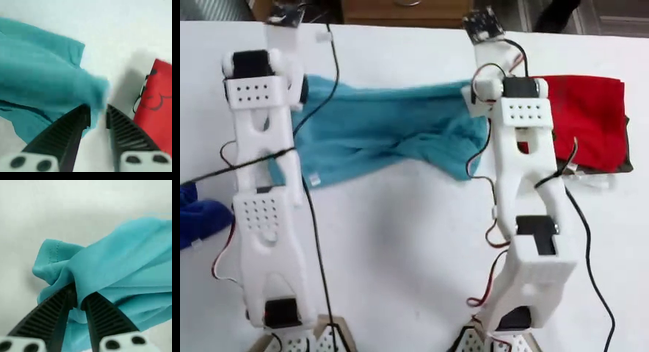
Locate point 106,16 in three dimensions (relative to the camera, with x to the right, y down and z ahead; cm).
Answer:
(3.0, -10.0, 23.2)

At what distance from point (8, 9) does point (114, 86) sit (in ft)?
0.576

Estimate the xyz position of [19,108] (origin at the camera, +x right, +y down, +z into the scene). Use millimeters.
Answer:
(-79, 27, 200)

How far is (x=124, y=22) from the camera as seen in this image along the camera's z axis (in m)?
0.232

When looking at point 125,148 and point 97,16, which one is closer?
point 125,148

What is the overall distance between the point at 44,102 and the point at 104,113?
78 mm

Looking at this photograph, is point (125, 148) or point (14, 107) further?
point (14, 107)

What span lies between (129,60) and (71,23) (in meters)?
0.097

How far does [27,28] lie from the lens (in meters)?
0.207

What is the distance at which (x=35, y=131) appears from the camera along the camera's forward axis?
0.645 feet

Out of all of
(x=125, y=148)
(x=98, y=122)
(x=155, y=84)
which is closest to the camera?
(x=125, y=148)

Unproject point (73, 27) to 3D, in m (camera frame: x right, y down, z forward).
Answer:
(-0.017, -0.081, 0.226)

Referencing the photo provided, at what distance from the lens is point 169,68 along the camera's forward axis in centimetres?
17.9

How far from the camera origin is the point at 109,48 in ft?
0.741

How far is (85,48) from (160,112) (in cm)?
12.7

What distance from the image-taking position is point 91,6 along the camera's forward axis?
23.2 cm

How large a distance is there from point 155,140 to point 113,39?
0.471ft

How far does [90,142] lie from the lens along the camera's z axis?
211 mm

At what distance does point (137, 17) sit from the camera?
0.235 metres

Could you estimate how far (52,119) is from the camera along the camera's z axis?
20.1 centimetres

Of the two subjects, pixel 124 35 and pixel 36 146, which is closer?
pixel 36 146

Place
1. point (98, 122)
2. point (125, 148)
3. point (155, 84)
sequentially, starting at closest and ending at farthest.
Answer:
point (125, 148)
point (155, 84)
point (98, 122)

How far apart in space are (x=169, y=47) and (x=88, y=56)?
12.2 cm
